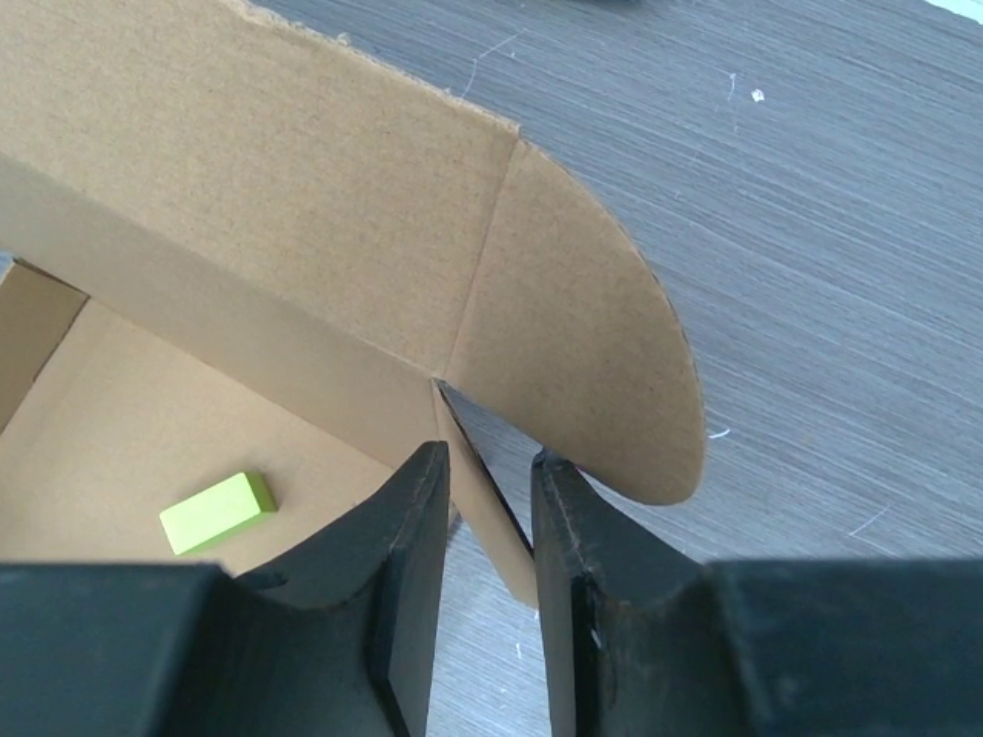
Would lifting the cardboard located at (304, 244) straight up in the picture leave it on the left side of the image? yes
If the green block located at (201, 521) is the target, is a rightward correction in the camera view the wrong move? yes
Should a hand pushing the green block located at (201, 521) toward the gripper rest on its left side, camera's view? yes
